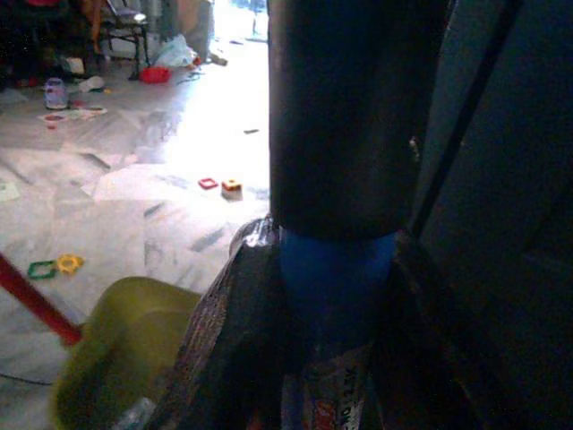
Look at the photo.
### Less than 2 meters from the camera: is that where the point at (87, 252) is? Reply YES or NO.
YES

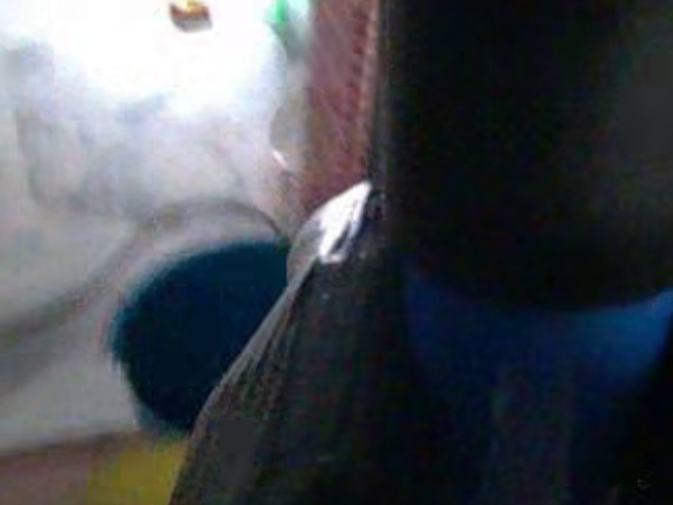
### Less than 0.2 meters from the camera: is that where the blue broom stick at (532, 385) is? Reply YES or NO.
YES

